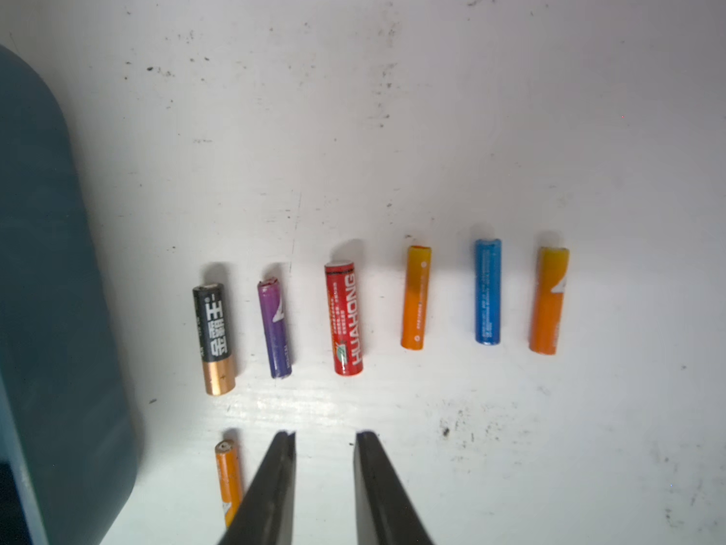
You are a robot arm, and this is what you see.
In the tool frame, the red battery located at (339, 270) is offset from the fingertips by 9 mm right, 24 mm up and 59 mm forward.
Seen from the gripper's frame, the fingertips reach the slim orange battery located at (226, 451) by moving 45 mm left, 60 mm down and 43 mm forward.
Aiming the tool tip at the dark blue battery located at (486, 246) without moving forward requires 69 mm right and 33 mm up.
Counting only the direction the gripper points, the dark blue battery located at (486, 246) is ahead of the jaw tips by 63 mm.
